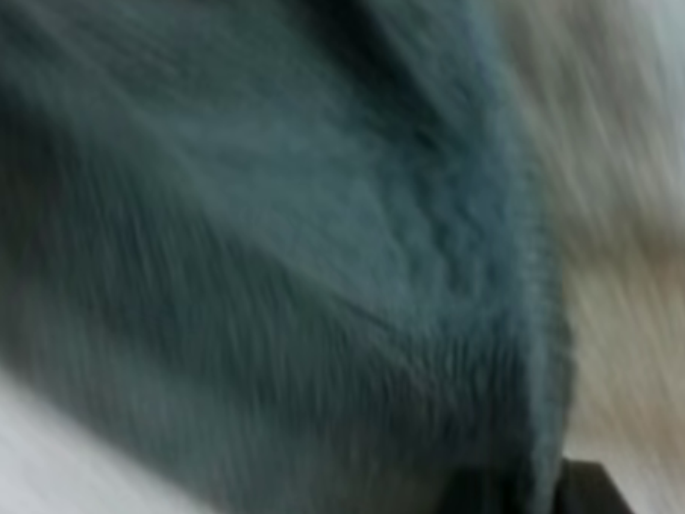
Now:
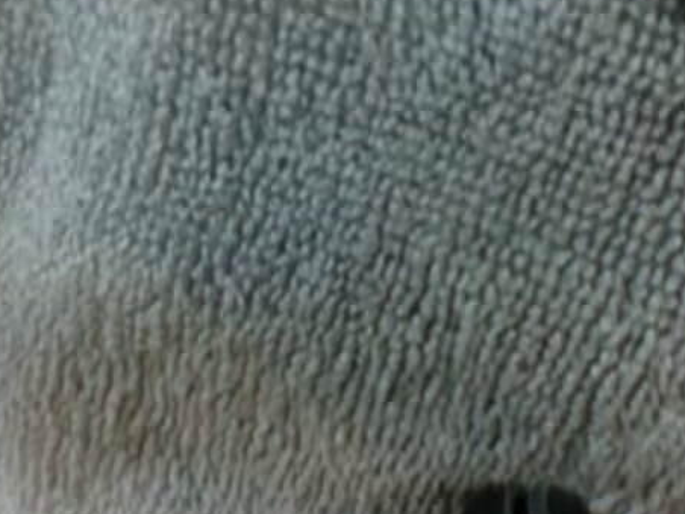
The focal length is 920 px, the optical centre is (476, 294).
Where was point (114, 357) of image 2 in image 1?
out of view
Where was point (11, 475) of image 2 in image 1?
out of view
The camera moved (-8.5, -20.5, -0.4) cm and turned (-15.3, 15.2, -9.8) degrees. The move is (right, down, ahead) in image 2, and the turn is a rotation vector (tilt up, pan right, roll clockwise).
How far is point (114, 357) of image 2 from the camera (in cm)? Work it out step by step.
In image 1: out of view, so can't triangulate
Depth by eye: about 12.2 cm
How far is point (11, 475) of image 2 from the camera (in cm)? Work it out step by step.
In image 1: out of view, so can't triangulate
Depth by eye: about 12.9 cm
